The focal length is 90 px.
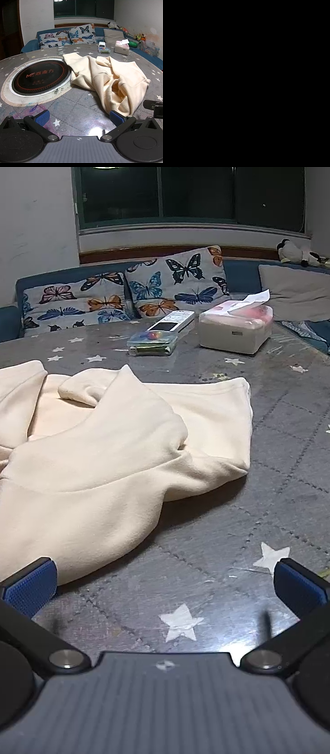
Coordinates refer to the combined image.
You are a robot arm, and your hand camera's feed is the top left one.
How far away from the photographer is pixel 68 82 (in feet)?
0.945

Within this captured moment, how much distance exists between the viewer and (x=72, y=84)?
0.895ft

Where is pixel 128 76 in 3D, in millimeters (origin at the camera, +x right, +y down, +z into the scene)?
(133, -16, 244)

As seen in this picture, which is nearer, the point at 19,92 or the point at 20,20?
the point at 19,92

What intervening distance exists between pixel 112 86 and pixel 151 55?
6.734 ft

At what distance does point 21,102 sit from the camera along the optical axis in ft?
0.694

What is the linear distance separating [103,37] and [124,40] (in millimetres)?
1827

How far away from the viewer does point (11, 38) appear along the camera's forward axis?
168.9cm

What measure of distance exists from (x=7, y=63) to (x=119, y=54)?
0.689 meters

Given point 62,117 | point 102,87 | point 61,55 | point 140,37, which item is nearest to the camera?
point 62,117

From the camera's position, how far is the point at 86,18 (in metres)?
2.265

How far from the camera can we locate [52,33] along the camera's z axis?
1733 mm

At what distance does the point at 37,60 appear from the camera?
434mm

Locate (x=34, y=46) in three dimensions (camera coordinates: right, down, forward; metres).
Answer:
(-0.765, -0.595, 1.316)

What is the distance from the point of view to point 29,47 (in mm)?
1234

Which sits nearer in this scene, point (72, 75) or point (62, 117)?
point (62, 117)

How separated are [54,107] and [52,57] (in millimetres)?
327
